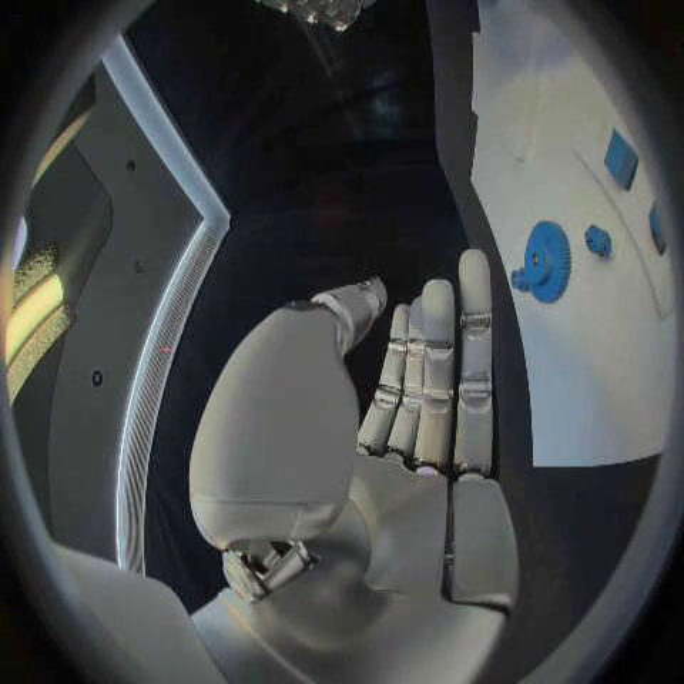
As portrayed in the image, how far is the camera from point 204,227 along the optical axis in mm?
1117

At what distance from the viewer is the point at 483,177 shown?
21.9cm

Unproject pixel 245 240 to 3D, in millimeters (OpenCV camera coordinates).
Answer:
(-638, -530, 1102)

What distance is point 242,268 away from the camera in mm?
1001

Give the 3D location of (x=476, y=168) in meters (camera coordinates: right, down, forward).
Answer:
(0.230, -0.240, 0.235)

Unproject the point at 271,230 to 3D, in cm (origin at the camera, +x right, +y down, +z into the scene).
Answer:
(-42.6, -52.7, 102.4)

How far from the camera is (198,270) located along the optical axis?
1091 millimetres

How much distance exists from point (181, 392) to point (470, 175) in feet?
4.593

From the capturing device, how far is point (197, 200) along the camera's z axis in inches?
40.56

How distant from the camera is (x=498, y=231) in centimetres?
21.4

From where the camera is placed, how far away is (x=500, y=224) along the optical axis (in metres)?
0.201

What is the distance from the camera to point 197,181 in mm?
992

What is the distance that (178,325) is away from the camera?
3.175ft
